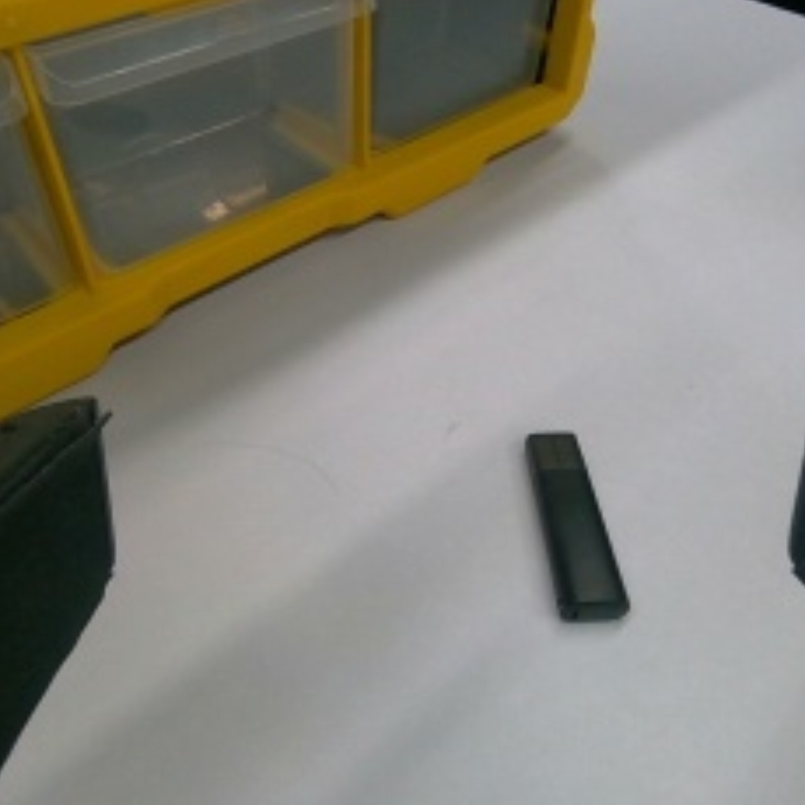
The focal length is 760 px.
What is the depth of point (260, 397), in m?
0.26
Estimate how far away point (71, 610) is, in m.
0.08
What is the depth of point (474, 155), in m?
0.34
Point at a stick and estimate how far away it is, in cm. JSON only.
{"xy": [575, 526], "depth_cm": 21.4}
